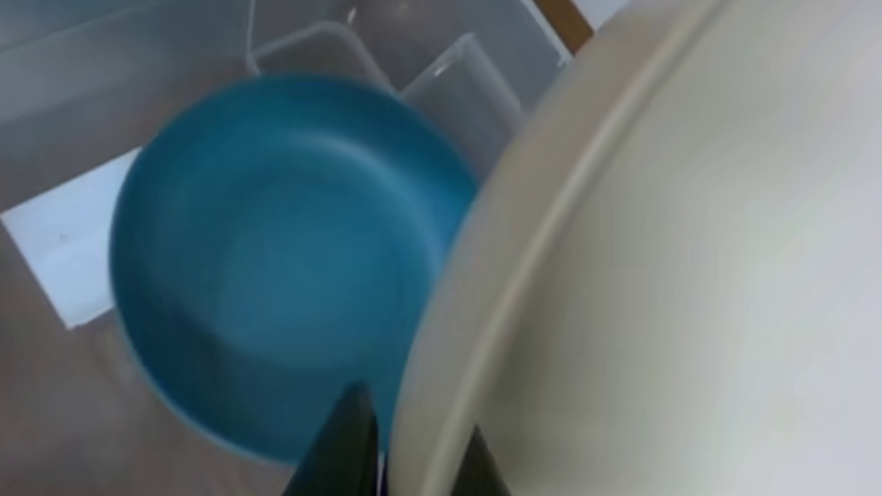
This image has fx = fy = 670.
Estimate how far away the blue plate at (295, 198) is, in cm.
34.6
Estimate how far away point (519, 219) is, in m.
0.071
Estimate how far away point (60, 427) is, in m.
0.321
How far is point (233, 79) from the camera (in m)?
0.415
